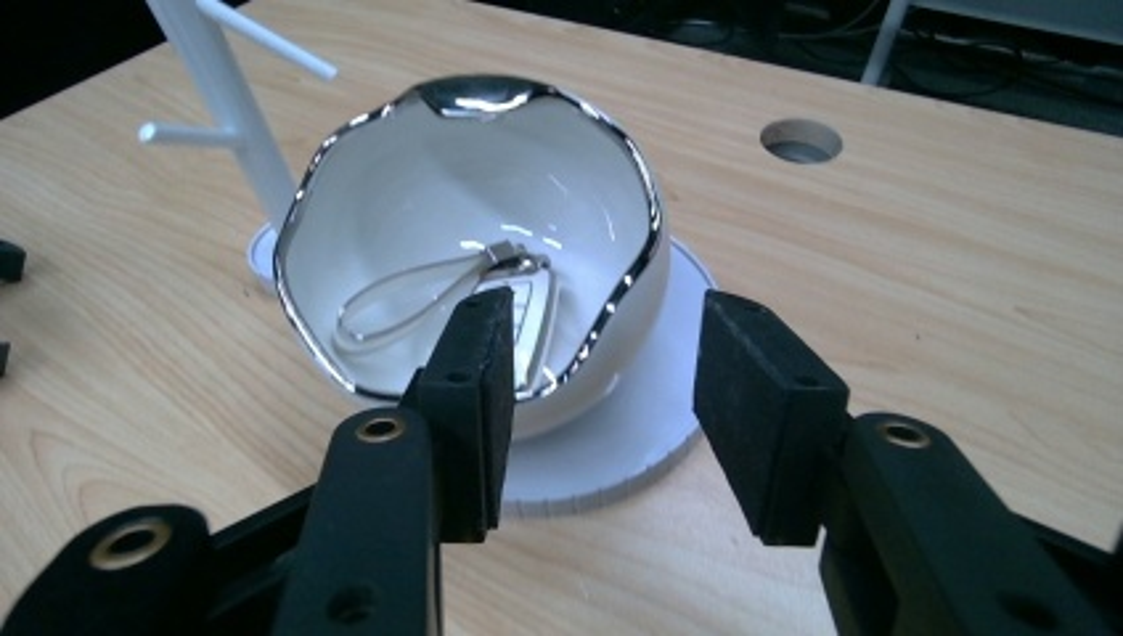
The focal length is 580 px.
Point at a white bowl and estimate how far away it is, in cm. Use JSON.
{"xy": [486, 162], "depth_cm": 23.7}
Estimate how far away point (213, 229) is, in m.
0.344
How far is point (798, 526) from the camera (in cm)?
7.9
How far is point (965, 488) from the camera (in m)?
0.060
